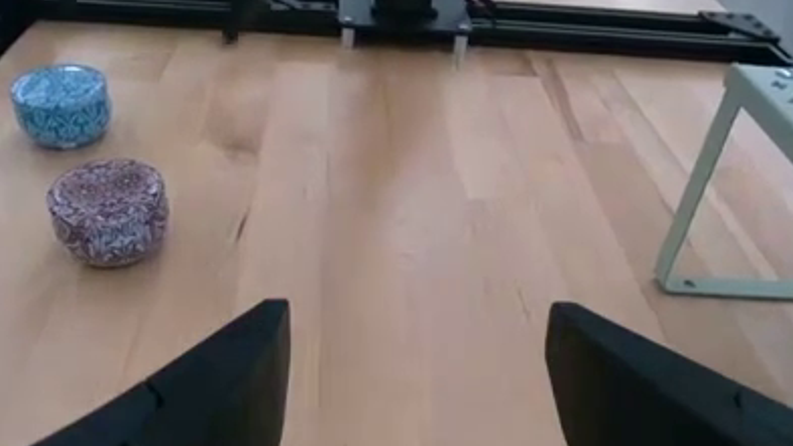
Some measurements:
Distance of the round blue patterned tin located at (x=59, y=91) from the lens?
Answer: About 44.2 centimeters.
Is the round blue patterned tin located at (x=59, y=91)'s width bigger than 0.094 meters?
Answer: No.
